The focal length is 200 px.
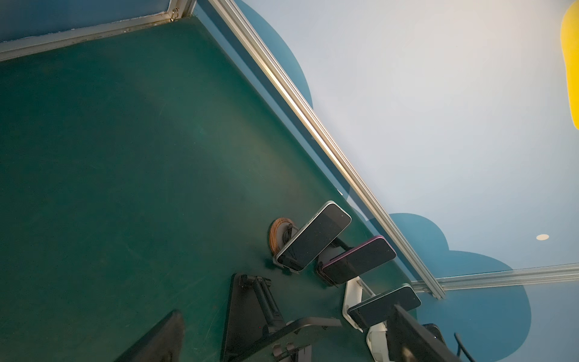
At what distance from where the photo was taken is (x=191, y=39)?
40.8 cm

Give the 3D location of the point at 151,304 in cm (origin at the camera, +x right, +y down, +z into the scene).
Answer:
(-15.6, 12.2, 23.2)

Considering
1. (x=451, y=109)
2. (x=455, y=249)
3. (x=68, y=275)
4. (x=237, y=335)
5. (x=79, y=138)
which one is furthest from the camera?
(x=455, y=249)

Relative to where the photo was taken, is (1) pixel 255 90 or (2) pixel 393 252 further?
(1) pixel 255 90

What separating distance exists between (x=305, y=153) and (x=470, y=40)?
37.5cm

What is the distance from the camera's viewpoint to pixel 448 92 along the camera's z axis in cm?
41.3

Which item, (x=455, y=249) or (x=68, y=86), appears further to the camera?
(x=455, y=249)

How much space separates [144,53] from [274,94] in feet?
0.871

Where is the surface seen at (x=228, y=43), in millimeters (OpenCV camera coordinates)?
(-134, -314, 461)

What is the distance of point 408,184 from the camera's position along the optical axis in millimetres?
571

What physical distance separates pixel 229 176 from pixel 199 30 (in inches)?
12.47

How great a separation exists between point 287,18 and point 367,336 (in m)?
0.685

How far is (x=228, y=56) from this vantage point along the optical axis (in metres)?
0.472

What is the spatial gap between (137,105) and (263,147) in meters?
0.232

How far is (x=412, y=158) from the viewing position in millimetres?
522

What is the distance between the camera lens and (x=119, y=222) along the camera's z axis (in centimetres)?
23.6

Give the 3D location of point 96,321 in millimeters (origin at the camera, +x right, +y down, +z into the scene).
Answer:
(-188, 119, 199)

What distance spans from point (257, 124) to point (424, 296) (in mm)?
886

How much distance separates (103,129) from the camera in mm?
255

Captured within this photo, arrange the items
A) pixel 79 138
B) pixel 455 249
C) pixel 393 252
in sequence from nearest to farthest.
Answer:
pixel 79 138
pixel 393 252
pixel 455 249

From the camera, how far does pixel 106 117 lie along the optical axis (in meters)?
0.261

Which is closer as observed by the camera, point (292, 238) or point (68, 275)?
point (68, 275)

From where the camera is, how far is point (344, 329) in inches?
17.48
